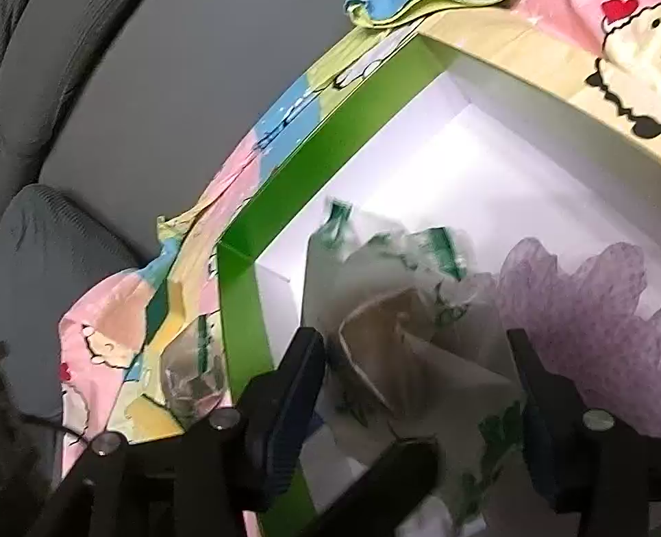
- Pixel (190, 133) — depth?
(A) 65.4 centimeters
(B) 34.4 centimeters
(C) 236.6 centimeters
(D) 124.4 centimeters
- A
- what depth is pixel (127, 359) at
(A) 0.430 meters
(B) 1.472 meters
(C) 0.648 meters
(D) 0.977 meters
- C
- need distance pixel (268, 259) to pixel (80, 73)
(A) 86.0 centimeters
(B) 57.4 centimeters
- B
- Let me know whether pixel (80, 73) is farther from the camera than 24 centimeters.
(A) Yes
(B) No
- A
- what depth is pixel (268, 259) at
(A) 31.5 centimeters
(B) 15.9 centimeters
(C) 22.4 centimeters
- A
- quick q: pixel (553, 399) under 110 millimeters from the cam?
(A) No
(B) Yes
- B
